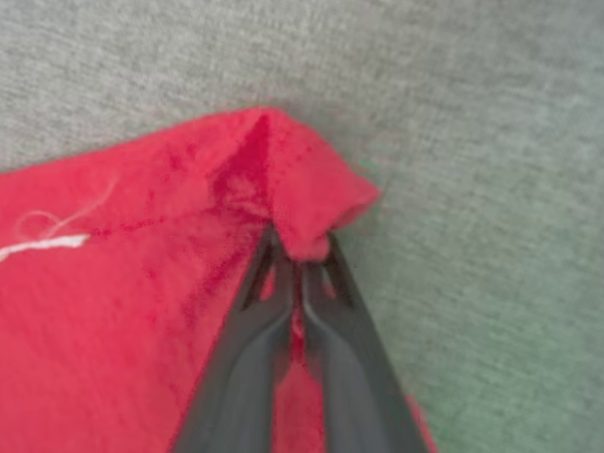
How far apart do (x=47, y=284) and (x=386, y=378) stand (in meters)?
0.076

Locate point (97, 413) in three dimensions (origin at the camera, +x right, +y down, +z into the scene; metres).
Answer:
(-0.047, 0.043, 0.111)

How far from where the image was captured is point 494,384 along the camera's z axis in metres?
0.103

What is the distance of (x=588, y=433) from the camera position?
4.11 inches

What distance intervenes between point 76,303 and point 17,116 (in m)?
0.041

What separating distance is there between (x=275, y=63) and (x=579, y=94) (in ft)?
0.181

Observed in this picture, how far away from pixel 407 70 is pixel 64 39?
0.221ft

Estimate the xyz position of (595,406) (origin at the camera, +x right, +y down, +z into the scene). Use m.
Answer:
(0.061, 0.037, 0.102)

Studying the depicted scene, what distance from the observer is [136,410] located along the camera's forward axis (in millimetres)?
110

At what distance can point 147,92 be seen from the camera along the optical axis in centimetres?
9.5

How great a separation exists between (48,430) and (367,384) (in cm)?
8.7

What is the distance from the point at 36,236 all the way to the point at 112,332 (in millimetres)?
26

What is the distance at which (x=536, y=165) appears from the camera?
3.57 inches

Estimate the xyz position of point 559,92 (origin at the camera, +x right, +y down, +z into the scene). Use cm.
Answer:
(4.6, -2.4, 8.7)

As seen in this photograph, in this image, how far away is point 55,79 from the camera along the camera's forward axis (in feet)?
0.315

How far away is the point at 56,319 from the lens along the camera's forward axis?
0.347ft

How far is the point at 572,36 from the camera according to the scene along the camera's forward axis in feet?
0.277

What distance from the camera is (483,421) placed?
0.348ft
